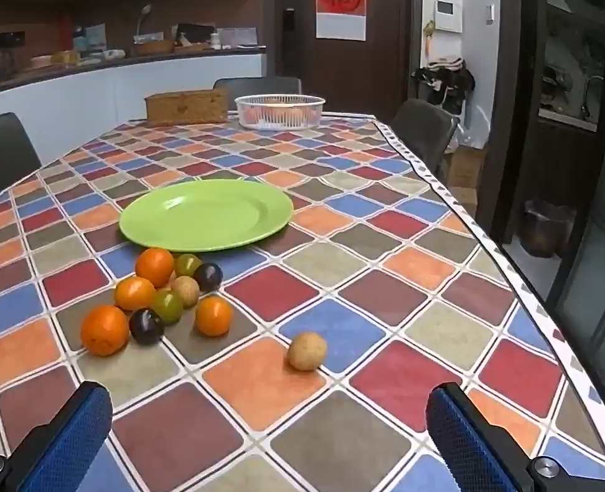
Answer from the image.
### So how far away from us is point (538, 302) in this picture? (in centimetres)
34.3 centimetres or so.

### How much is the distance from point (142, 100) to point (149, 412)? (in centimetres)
I get 221.9 centimetres.

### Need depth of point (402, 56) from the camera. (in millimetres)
About 2332 millimetres.

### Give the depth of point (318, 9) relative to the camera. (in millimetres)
Somewhere near 2201 millimetres.

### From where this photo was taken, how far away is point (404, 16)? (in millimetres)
I'd say 2190 millimetres.

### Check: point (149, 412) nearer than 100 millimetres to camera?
nope

